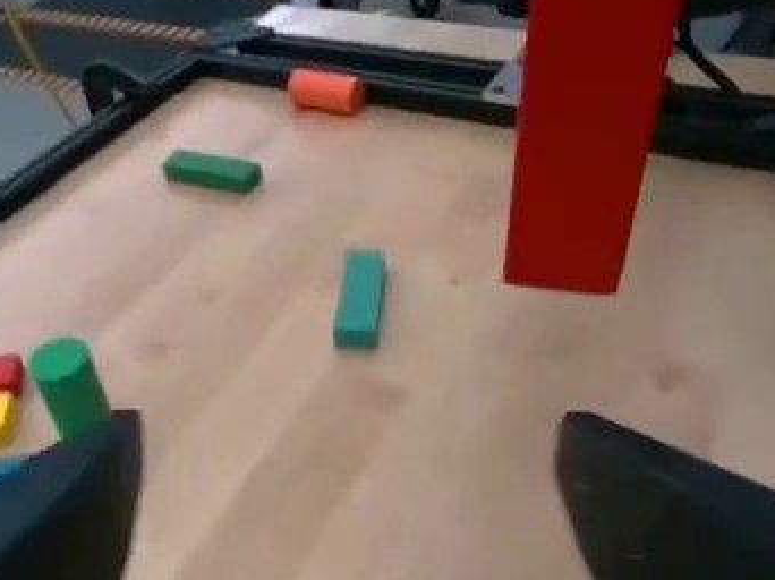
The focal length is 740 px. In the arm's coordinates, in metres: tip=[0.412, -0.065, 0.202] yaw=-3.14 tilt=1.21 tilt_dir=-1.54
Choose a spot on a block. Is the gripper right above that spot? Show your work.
Block: at (592, 103)
Where the gripper would land: below the image
Gap right in the image ≈ 0.051 m
Gap up in the image ≈ 0.064 m
Image right, in the arm's axes = (cos(yaw), sin(yaw)) = (cos(-3.14), sin(-3.14)) = (-1.000, -0.002)
Image up, in the arm's axes = (-sin(yaw), cos(yaw)) = (0.002, -1.000)
Move = gap right * image right + gap up * image up = 0.051 * (-1.000, -0.002) + 0.064 * (0.002, -1.000) = (-0.051, -0.064) m
Target = tip + move = (0.412, -0.065) + (-0.051, -0.064) = (0.361, -0.129) m
Length of the move = sqrt((-0.051)^2 + (-0.064)^2) = 0.082 m
Lined up (within 0.02 m)? 0.082 >= 0.02, so no
